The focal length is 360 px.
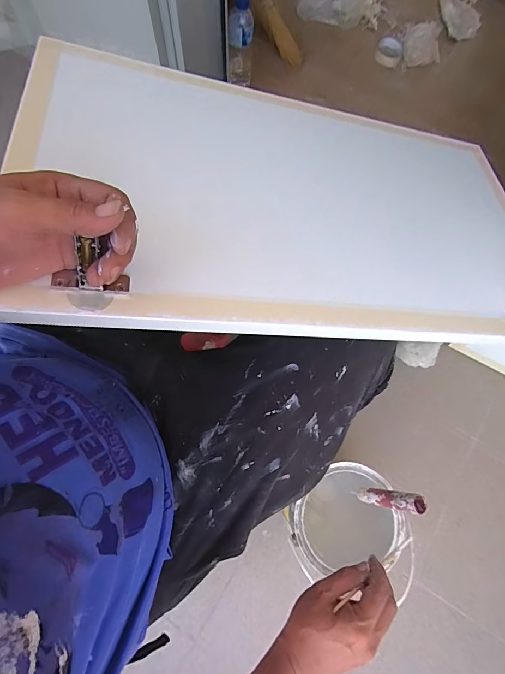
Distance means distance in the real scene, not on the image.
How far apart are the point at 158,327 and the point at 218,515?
19.9 cm

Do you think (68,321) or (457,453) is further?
(457,453)

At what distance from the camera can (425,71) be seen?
39.40 inches

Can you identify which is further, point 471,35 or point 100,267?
point 471,35

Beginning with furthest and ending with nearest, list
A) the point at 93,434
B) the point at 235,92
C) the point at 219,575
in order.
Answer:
the point at 219,575 > the point at 235,92 > the point at 93,434

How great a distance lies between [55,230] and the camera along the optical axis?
0.235 meters

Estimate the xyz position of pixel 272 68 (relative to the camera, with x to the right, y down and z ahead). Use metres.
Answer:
(0.058, -0.768, 1.031)

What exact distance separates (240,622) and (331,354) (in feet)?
1.894

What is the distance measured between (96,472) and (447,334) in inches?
14.87

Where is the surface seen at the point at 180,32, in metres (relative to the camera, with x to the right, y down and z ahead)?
(-0.142, -0.601, 0.713)

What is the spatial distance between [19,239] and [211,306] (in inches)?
6.10

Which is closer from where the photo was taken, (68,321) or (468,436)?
(68,321)

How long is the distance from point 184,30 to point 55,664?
3.069 ft

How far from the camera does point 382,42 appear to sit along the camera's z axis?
3.283ft

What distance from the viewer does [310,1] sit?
1010 millimetres

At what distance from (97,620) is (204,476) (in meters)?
0.149

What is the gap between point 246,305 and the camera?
346mm

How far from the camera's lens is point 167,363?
404 mm

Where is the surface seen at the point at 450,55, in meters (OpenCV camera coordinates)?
(0.563, -0.800, 1.026)

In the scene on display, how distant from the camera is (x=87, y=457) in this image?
0.876 ft

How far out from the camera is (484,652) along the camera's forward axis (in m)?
0.658

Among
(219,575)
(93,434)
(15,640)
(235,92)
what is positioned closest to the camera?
(15,640)

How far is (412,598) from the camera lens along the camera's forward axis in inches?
27.14
